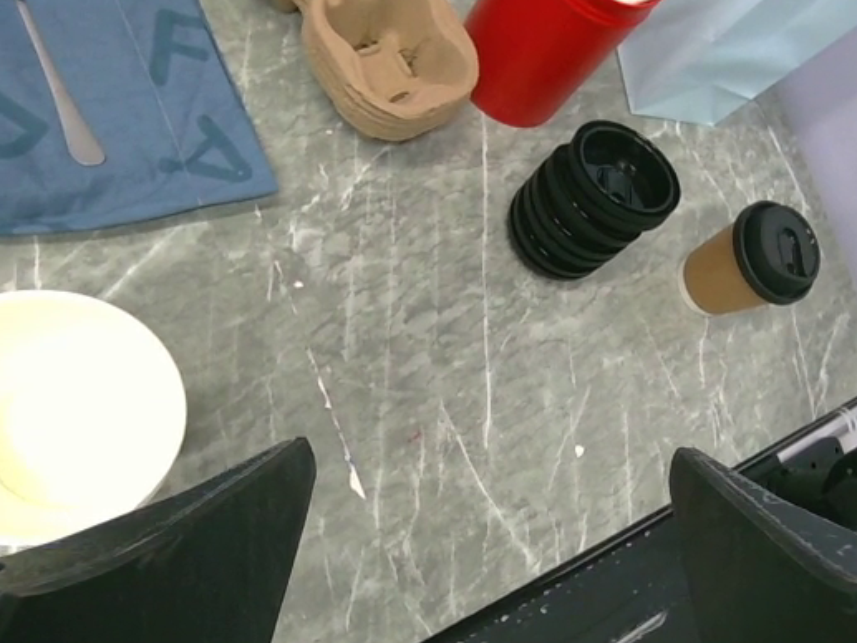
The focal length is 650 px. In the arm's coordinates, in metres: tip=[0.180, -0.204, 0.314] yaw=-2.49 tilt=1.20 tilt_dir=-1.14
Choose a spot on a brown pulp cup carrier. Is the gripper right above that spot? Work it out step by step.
Brown pulp cup carrier: pixel (390, 48)
Spot straight below the gripper: (274, 514)
Error right in the image ≈ 0.041 m
Error up in the image ≈ 0.337 m
Image right, in the arm's axes = (cos(yaw), sin(yaw)) = (cos(-2.49), sin(-2.49)) = (-0.795, -0.606)
Image up, in the arm's axes = (-sin(yaw), cos(yaw)) = (0.606, -0.795)
Move = error right · image right + error up · image up = 0.041 · (-0.795, -0.606) + 0.337 · (0.606, -0.795) = (0.172, -0.293) m
New position = tip + move = (0.180, -0.204) + (0.172, -0.293) = (0.352, -0.497) m
Distance to move = √(0.172² + (-0.293)²) = 0.340 m
Lined up (within 0.02 m)? 0.340 ≥ 0.02, so no
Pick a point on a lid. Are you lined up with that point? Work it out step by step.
Lid: pixel (776, 247)
Spot straight below the gripper: (274, 514)
Error right in the image ≈ 0.343 m
Error up in the image ≈ 0.217 m
Image right, in the arm's axes = (cos(yaw), sin(yaw)) = (cos(-2.49), sin(-2.49)) = (-0.795, -0.606)
Image up, in the arm's axes = (-sin(yaw), cos(yaw)) = (0.606, -0.795)
Move = error right · image right + error up · image up = 0.343 · (-0.795, -0.606) + 0.217 · (0.606, -0.795) = (-0.141, -0.380) m
New position = tip + move = (0.180, -0.204) + (-0.141, -0.380) = (0.039, -0.584) m
Distance to move = √((-0.141)² + (-0.380)²) = 0.405 m
Lined up (within 0.02 m)? 0.405 ≥ 0.02, so no
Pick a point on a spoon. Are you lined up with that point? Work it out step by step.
Spoon: pixel (80, 140)
Spot straight below the gripper: (274, 514)
Error right in the image ≈ -0.137 m
Error up in the image ≈ 0.219 m
Image right, in the arm's axes = (cos(yaw), sin(yaw)) = (cos(-2.49), sin(-2.49)) = (-0.795, -0.606)
Image up, in the arm's axes = (-sin(yaw), cos(yaw)) = (0.606, -0.795)
Move = error right · image right + error up · image up = -0.137 · (-0.795, -0.606) + 0.219 · (0.606, -0.795) = (0.242, -0.091) m
New position = tip + move = (0.180, -0.204) + (0.242, -0.091) = (0.422, -0.295) m
Distance to move = √(0.242² + (-0.091)²) = 0.259 m
Lined up (within 0.02 m)? 0.259 ≥ 0.02, so no
